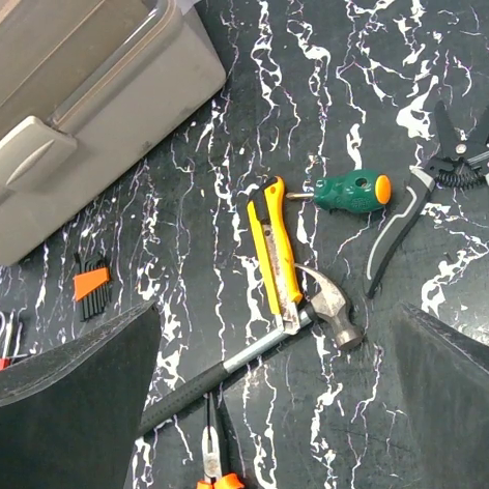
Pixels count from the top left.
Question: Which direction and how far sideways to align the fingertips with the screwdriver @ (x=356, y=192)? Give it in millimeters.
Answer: right: 68

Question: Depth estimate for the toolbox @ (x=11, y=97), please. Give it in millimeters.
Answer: 418

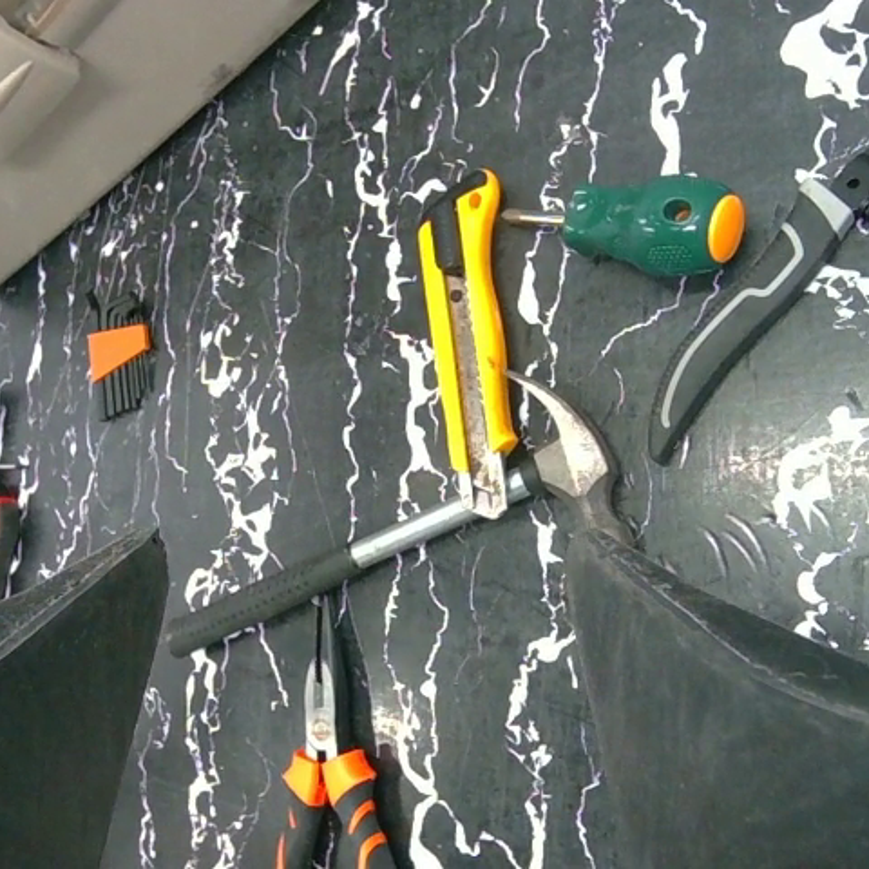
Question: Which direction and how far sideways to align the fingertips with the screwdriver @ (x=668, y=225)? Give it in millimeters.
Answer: right: 106

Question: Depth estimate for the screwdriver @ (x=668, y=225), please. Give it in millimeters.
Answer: 257

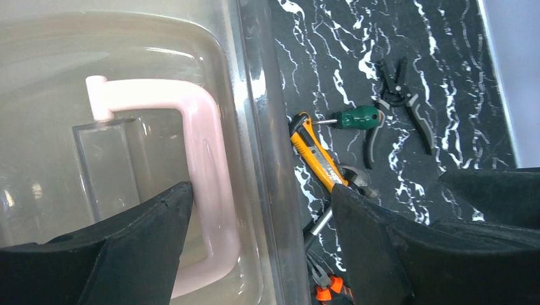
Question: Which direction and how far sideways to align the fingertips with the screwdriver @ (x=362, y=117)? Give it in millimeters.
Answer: right: 136

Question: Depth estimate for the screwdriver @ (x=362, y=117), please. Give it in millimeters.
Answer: 376

